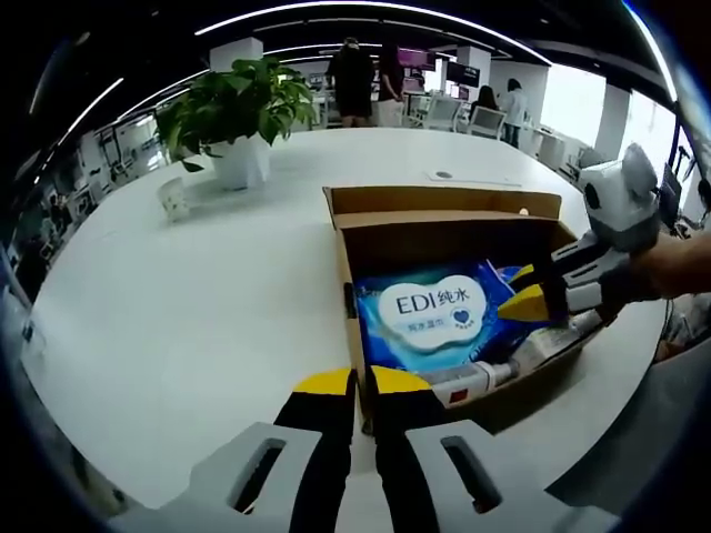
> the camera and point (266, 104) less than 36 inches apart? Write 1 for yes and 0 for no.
1
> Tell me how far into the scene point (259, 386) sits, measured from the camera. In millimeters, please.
Along the camera's viewing axis, point (259, 386) is 184 millimeters out.
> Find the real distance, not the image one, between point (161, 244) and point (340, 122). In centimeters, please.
A string stretched from point (161, 244) to point (340, 122) would measure 282.3 centimeters.
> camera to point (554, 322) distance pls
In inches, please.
Relative to the camera, point (554, 322) sits at a depth of 6.2 inches.
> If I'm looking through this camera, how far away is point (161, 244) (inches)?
The depth of point (161, 244) is 13.4 inches.
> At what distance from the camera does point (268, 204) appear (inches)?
The camera is separated from point (268, 204) by 16.5 inches.
